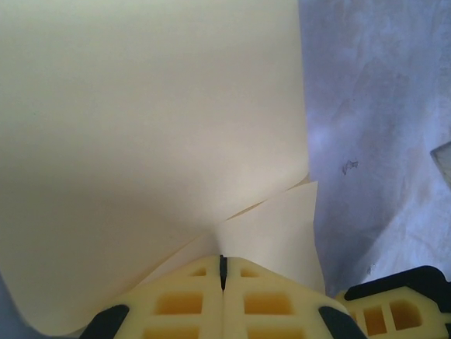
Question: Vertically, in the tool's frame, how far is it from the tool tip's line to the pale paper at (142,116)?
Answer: up 0.049 meters

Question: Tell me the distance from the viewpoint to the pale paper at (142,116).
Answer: 0.075 meters

